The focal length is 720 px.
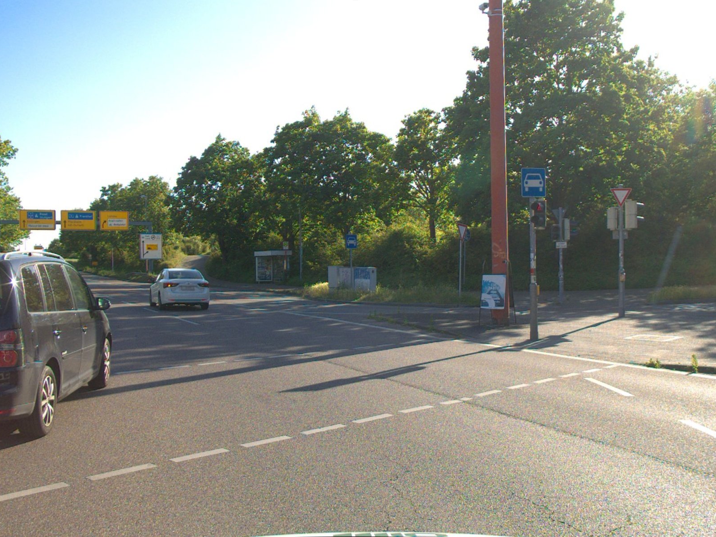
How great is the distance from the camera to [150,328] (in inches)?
696

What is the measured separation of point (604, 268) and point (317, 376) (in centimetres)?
2884

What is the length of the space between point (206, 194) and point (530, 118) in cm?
3654

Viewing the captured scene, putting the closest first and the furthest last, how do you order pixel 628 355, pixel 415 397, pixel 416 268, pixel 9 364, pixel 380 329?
pixel 9 364 → pixel 415 397 → pixel 628 355 → pixel 380 329 → pixel 416 268

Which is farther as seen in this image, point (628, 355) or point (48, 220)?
point (48, 220)

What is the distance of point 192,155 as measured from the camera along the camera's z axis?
66429 millimetres

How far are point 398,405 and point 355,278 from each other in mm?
25326

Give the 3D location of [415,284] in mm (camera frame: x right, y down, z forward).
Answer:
(2486, 650, 31427)

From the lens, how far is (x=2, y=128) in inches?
1638

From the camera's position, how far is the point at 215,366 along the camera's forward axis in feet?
35.8

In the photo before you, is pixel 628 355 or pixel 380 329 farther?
pixel 380 329

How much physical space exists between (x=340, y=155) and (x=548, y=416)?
39499mm

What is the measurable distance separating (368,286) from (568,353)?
1988 centimetres

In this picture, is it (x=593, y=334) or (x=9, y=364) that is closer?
(x=9, y=364)

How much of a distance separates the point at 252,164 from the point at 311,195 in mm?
9491

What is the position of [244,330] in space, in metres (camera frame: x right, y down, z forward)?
(-2.72, 1.41, 17.21)

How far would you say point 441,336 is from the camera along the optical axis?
1593cm

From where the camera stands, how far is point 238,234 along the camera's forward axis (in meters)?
66.2

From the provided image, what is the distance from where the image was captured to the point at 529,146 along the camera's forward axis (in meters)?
34.5

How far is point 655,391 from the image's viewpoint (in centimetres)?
869

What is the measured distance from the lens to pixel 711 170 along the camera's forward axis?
1385 inches

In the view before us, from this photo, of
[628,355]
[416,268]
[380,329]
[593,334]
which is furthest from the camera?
[416,268]

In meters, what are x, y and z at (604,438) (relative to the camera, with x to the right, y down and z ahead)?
(2.19, 1.44, 6.45)
